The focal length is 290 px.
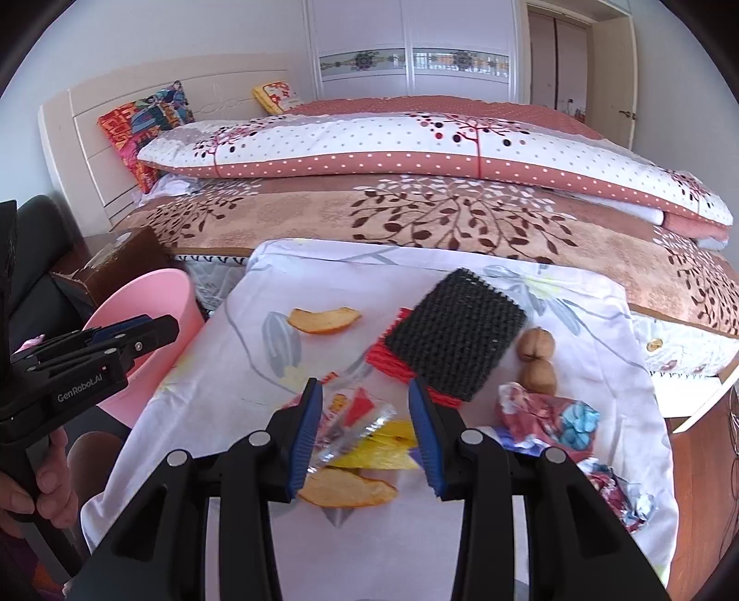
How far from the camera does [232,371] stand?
24.4 centimetres

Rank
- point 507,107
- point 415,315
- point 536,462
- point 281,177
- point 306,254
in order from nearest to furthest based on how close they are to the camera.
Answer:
point 536,462, point 415,315, point 306,254, point 281,177, point 507,107

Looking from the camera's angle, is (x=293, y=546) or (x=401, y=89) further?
(x=401, y=89)

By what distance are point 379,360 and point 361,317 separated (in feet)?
0.231

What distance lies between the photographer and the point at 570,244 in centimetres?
33.3

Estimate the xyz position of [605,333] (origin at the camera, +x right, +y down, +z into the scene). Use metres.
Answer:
(0.265, 0.021, 0.234)

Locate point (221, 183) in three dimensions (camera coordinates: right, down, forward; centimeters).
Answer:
(-41.1, -36.9, 66.7)

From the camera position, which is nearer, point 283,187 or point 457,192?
point 457,192

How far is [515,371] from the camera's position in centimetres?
21.9

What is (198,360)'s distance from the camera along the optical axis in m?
0.251

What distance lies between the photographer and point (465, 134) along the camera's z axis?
43.2 centimetres

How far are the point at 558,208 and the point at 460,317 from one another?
387 millimetres

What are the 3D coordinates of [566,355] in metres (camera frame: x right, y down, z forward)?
(0.190, 0.039, 0.221)

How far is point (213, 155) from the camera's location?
1.815 feet

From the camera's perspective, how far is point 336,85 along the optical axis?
1.926 m

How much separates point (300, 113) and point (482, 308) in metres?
1.365

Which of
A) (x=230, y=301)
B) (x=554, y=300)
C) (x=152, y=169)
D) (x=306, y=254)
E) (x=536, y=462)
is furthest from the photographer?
(x=152, y=169)

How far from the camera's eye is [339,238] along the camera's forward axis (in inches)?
15.26

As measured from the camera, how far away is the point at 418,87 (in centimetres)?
177.6

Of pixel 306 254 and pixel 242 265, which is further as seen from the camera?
pixel 242 265

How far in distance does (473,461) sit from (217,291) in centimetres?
58.2

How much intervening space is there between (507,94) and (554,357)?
2461 millimetres

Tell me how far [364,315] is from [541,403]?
182 mm
